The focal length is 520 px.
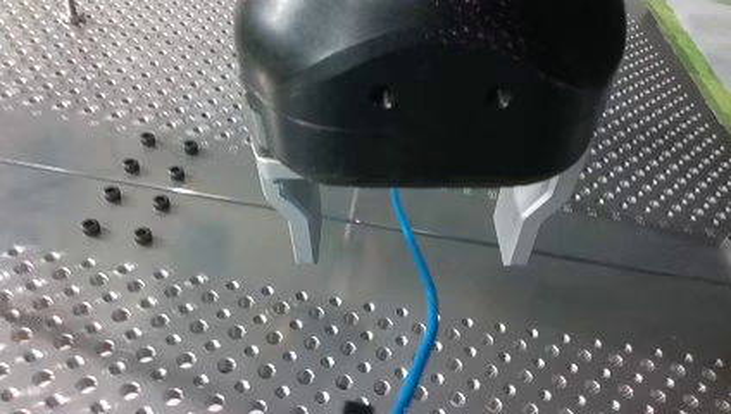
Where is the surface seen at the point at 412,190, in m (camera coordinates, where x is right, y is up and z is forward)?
(0.032, 0.021, 0.392)

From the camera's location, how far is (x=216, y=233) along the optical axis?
327mm

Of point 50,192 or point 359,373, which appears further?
point 50,192

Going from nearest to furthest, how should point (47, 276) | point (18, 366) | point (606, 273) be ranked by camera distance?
1. point (18, 366)
2. point (47, 276)
3. point (606, 273)

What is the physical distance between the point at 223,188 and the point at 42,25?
0.27 m

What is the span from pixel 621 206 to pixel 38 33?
512 millimetres

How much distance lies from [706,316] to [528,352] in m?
0.14

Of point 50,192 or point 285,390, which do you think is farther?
point 50,192

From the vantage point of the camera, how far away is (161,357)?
0.26 m

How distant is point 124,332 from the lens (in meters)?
0.27

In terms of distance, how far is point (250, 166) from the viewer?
1.242 ft

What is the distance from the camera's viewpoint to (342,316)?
0.30 metres

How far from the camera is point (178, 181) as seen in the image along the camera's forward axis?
0.35 m

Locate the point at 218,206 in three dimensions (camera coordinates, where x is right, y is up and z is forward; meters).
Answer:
(-0.099, 0.008, 0.344)

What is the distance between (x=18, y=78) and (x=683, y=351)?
19.99 inches

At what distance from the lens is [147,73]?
439mm

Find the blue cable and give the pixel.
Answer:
[431, 299]

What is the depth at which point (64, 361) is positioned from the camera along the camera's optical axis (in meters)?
0.25
